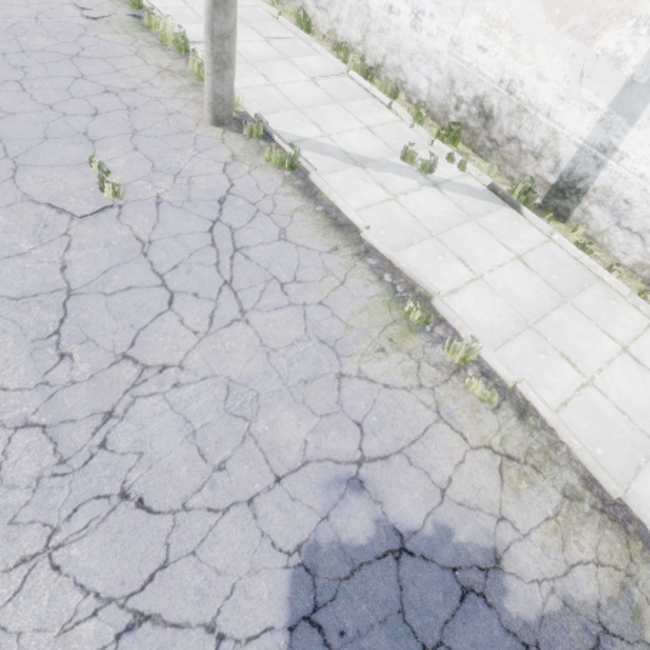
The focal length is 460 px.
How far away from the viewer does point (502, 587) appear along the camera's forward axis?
435 centimetres

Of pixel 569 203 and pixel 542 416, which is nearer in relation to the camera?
pixel 542 416

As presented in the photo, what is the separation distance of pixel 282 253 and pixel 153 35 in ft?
22.8

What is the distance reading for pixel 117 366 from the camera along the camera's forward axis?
4922mm

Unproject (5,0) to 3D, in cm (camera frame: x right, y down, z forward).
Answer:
(-671, -683, 915)

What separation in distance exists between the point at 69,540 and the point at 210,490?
3.67 ft

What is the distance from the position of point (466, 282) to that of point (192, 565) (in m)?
4.84

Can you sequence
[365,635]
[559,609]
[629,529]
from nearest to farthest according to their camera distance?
[365,635] → [559,609] → [629,529]

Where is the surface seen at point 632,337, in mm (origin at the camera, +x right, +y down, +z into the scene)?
(4506, 162, 6566)

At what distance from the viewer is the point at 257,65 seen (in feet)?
31.2

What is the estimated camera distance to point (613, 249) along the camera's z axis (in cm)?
754

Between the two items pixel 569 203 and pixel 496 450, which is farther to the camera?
pixel 569 203

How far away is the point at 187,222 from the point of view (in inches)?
249

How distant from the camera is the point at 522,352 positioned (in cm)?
603

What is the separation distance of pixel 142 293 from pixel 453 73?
733 centimetres

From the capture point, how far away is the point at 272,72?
9446mm

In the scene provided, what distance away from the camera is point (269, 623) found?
12.8ft

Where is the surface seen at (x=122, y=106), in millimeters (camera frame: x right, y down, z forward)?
(-3499, -3806, 7670)

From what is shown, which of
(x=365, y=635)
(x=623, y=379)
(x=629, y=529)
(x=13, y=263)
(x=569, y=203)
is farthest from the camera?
(x=569, y=203)

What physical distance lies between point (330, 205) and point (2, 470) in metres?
5.15

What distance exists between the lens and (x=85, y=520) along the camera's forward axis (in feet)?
13.4

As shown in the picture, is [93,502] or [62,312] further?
[62,312]

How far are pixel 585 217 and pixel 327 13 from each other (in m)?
8.04
